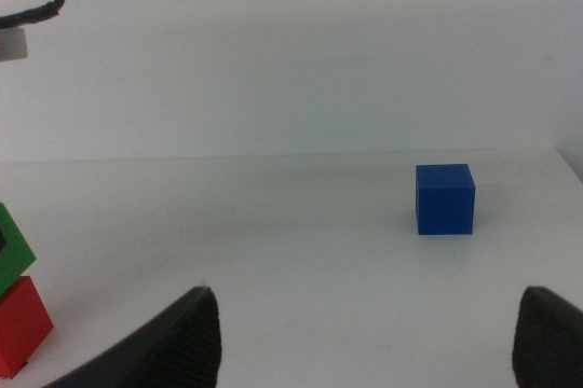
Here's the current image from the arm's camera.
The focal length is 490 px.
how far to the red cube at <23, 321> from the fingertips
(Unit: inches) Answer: roughly 12.8 in
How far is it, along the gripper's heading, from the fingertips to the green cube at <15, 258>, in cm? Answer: roughly 19.3 cm
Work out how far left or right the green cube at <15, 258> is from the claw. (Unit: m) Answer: left 0.226 m
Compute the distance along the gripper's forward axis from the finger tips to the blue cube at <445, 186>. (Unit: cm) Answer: roughly 30.8 cm
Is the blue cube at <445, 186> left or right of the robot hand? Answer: right
